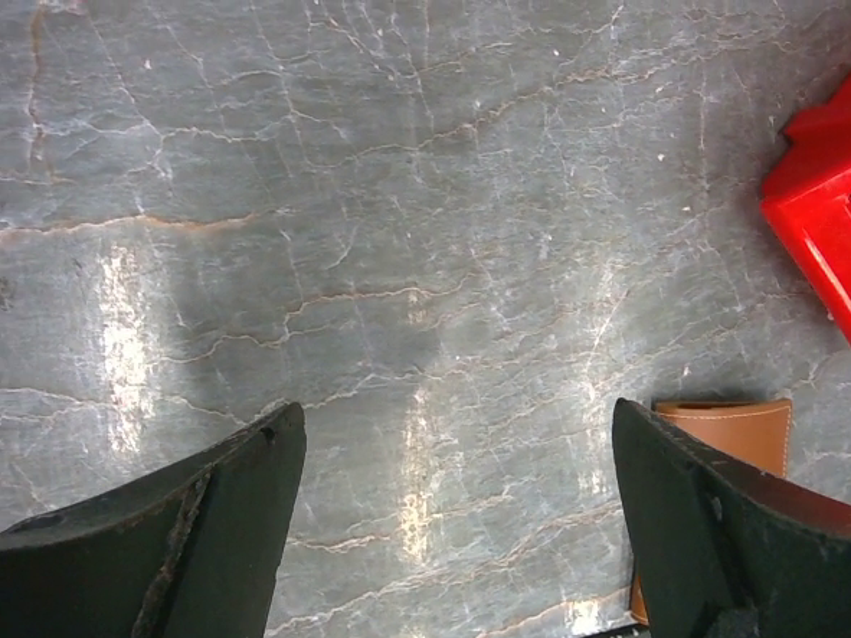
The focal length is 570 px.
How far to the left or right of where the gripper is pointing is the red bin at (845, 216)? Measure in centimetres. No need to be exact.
Right: 16 centimetres.
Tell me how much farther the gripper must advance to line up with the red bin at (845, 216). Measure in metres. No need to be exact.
Roughly 0.10 metres.
